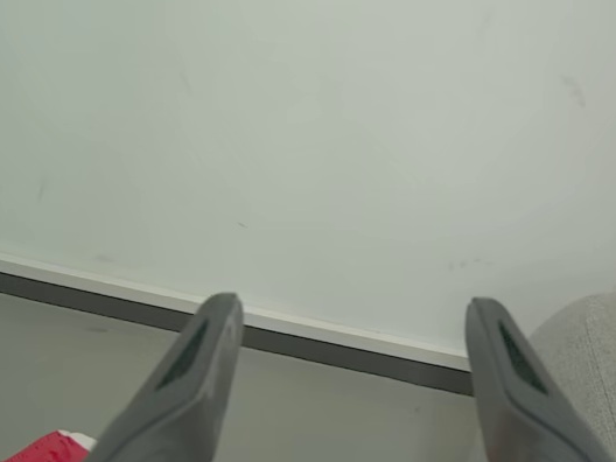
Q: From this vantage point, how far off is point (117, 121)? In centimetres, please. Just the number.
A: 73
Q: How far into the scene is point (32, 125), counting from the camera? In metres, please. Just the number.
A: 0.77
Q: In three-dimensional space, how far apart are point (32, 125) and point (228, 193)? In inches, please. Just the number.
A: 10
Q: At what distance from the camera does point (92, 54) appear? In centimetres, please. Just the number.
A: 70
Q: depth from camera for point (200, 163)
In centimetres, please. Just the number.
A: 73
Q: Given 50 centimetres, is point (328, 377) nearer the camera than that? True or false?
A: False.
